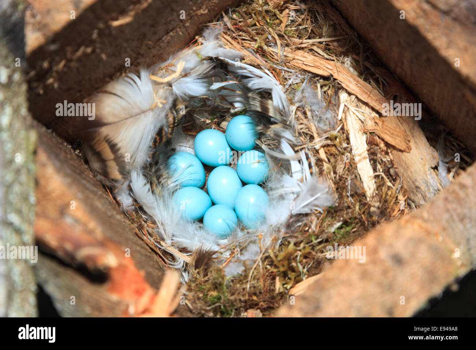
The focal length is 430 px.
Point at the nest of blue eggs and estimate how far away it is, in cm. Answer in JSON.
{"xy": [223, 178], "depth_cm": 17.7}
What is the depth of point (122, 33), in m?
0.136
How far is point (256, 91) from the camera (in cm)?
16.6
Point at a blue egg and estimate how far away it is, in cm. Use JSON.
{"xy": [251, 205], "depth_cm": 16.6}
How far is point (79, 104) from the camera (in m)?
0.145
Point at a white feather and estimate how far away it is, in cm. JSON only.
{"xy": [261, 82], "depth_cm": 16.3}
